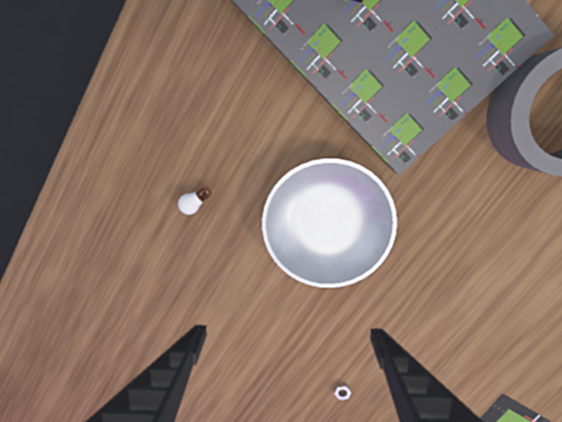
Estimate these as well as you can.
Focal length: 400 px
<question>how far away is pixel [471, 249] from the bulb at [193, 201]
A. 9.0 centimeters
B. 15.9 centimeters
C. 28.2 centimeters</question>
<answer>C</answer>
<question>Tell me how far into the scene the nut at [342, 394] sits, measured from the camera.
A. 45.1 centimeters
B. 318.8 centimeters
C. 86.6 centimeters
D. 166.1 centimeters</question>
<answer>A</answer>
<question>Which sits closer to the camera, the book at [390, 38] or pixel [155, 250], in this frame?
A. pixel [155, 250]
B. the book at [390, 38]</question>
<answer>B</answer>
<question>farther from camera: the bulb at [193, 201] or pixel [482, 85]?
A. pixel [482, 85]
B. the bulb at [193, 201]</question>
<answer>B</answer>
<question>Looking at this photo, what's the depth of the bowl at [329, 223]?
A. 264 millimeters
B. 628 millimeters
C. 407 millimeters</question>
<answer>C</answer>
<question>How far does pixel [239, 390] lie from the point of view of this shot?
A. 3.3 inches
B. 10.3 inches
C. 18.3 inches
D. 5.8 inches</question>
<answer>C</answer>
